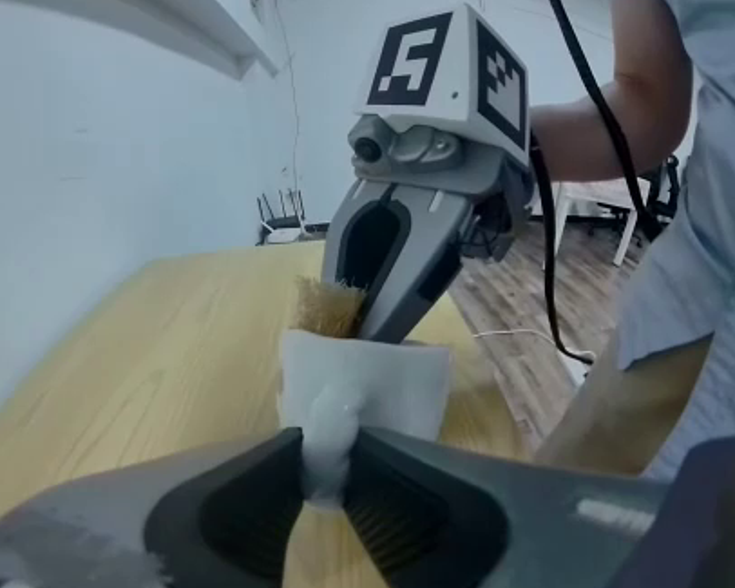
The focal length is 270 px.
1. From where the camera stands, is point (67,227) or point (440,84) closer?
point (440,84)
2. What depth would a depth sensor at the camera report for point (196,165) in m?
0.801
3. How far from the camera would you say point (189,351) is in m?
0.279
